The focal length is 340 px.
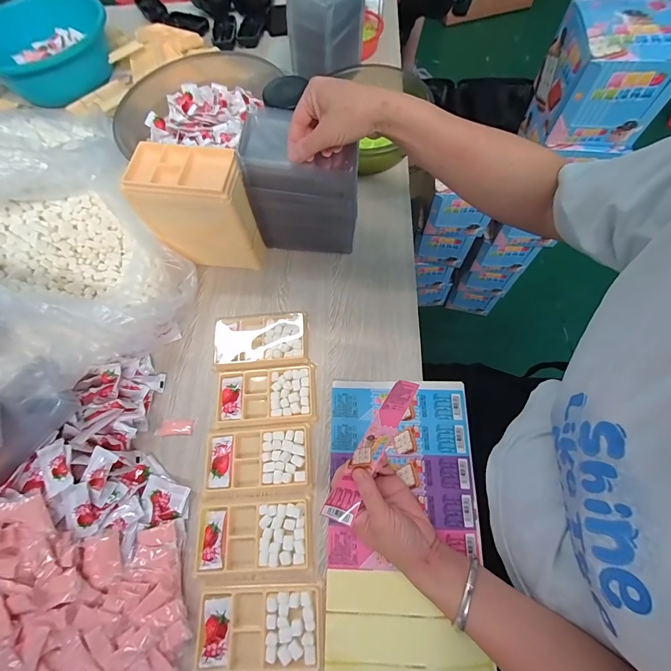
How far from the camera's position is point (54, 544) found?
1.200 feet

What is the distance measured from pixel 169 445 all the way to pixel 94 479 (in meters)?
0.085

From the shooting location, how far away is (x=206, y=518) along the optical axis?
40.3 centimetres

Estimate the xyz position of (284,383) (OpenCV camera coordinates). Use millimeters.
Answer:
(-68, 65, 459)

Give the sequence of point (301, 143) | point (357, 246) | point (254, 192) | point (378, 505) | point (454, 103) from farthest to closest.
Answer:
point (454, 103), point (357, 246), point (254, 192), point (301, 143), point (378, 505)

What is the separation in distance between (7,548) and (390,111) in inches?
23.29

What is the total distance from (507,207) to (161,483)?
52.1 cm

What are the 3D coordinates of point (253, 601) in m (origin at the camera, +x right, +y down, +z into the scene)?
(-0.087, 0.284, 0.363)

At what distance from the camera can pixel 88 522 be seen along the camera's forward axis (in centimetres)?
38.5

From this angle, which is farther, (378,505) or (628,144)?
(628,144)

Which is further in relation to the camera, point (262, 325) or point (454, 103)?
point (454, 103)

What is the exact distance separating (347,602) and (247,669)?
0.114 meters

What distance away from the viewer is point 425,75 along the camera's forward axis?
168.4cm

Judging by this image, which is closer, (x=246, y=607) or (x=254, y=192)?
(x=246, y=607)

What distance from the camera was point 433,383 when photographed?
0.454 meters

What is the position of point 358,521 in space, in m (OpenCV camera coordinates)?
(0.024, 0.194, 0.354)

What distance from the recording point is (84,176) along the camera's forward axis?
484 mm

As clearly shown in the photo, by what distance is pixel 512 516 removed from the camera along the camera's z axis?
14.77 inches

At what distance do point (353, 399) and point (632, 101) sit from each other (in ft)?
2.096

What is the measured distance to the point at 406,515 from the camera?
1.200 feet

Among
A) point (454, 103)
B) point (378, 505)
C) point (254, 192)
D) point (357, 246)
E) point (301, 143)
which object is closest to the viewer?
point (378, 505)

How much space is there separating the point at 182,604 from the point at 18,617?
15.3 cm

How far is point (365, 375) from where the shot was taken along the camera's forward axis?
464 mm
